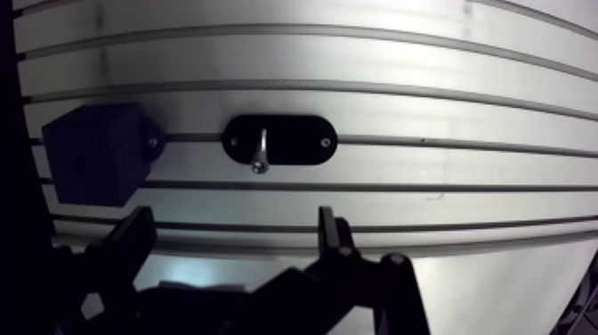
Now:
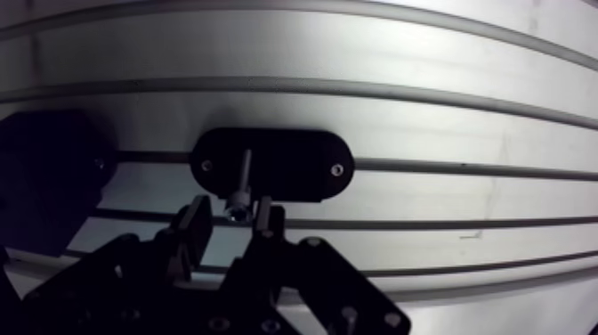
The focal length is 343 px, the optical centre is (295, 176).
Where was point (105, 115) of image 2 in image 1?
[158, 107]
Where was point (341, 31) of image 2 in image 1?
[325, 47]
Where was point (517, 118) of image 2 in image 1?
[461, 103]
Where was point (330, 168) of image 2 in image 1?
[320, 141]
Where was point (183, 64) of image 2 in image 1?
[218, 71]
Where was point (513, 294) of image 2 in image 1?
[481, 252]
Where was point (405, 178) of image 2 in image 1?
[376, 150]
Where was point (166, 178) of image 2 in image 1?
[203, 154]
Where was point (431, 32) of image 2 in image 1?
[388, 44]
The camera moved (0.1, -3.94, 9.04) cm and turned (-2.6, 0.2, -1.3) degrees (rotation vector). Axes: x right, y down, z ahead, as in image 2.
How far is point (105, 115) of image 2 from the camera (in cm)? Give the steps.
In image 1: (158, 107)
Lens distortion: too large to triangulate
Estimated depth ≈ 20.3 cm
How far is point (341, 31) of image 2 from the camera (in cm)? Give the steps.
In image 1: (325, 47)
Lens distortion: too large to triangulate
Estimated depth ≈ 18.3 cm
